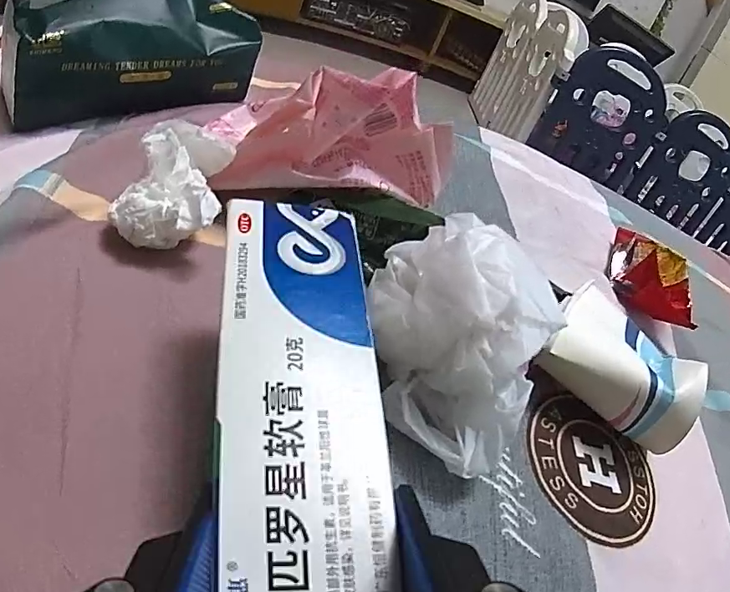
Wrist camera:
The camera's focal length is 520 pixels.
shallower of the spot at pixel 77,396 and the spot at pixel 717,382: The spot at pixel 77,396.
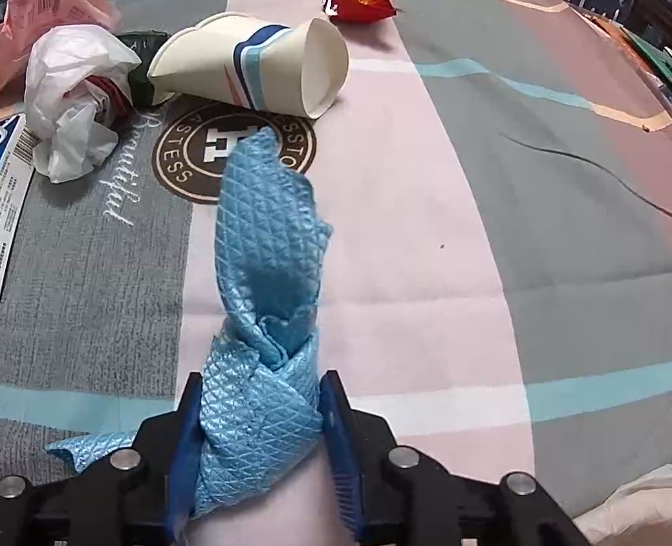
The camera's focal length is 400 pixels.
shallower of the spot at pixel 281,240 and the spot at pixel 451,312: The spot at pixel 281,240.
